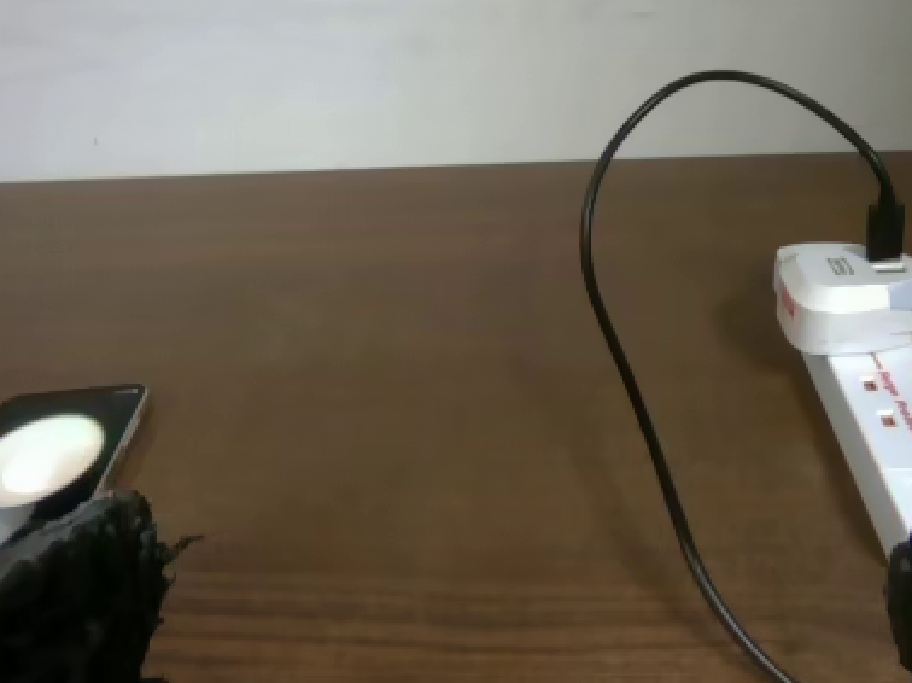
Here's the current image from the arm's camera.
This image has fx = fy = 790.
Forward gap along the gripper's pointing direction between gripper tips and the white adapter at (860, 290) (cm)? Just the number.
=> 23.6
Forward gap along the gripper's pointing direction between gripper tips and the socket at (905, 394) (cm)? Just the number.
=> 20.2
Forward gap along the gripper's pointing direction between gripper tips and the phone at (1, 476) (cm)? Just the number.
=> 19.4
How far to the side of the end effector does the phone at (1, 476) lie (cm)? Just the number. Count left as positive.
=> +23.5
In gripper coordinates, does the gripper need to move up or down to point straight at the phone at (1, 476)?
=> down
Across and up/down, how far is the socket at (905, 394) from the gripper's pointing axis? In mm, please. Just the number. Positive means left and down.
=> [-154, +119]
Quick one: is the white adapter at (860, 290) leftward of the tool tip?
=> No
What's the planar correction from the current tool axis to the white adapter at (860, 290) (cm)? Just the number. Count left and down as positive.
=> [-14.1, +8.8]
